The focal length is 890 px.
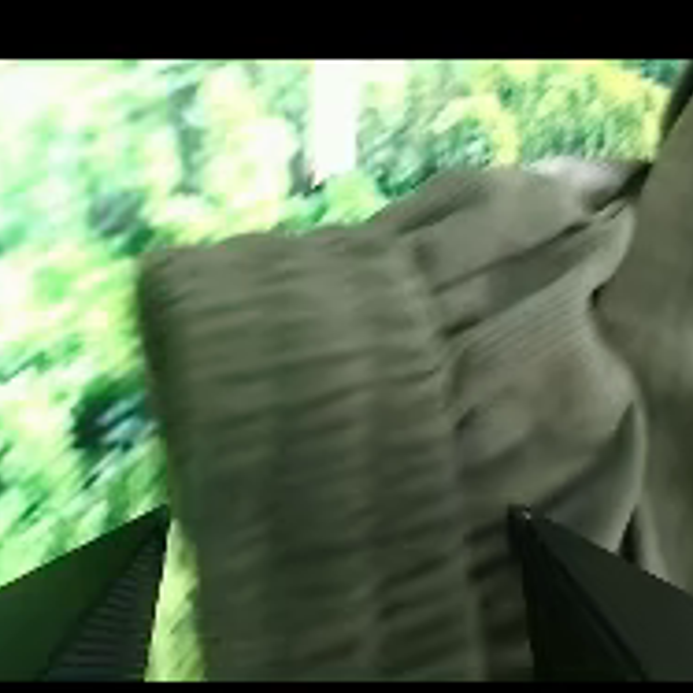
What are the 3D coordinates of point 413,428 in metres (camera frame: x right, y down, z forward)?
(0.012, 0.015, 0.161)

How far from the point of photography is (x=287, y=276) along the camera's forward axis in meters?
0.159

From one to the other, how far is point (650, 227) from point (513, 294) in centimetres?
7.4

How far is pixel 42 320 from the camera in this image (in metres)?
0.147

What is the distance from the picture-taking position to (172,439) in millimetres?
153

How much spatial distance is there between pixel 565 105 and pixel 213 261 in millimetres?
145

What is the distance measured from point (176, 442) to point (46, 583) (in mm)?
63

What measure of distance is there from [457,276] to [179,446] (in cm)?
6.6

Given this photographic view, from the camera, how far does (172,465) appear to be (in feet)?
0.504

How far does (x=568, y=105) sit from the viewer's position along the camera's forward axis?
262 millimetres

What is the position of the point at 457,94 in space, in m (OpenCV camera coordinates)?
(0.027, -0.062, 0.224)

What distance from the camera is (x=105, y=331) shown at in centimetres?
15.6

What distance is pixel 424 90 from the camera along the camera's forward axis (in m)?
0.215

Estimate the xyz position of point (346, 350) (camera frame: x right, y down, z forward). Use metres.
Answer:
(0.000, 0.001, 0.157)

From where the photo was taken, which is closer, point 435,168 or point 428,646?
point 428,646

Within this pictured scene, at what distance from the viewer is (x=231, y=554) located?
148 mm

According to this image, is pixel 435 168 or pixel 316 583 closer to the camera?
pixel 316 583

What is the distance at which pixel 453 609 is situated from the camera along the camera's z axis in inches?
6.28

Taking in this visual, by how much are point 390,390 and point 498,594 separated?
0.044m

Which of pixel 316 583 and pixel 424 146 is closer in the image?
pixel 316 583

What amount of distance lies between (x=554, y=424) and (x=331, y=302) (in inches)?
2.10
